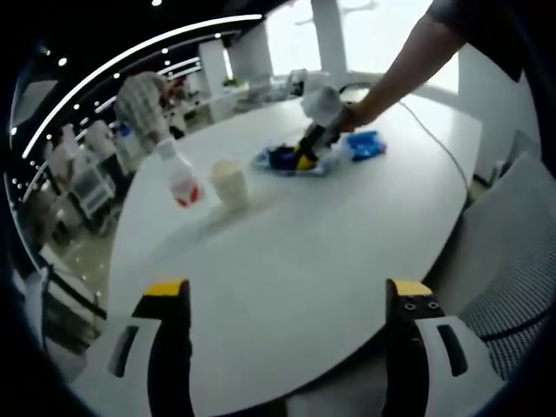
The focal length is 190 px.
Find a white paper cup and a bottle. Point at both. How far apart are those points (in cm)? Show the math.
White paper cup: pixel (227, 177), depth ≈ 29.7 cm
Bottle: pixel (186, 188), depth ≈ 26.8 cm
Offset in the image plane ≈ 6.6 cm
Depth offset = 29.7 − 26.8 = 2.9 cm
Distance = √(offset in the image plane² + depth offset²) = √(6.6² + 2.9²) = 7.2 cm
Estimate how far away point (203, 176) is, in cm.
48.3
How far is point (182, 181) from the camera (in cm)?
26.0
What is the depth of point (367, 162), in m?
0.413
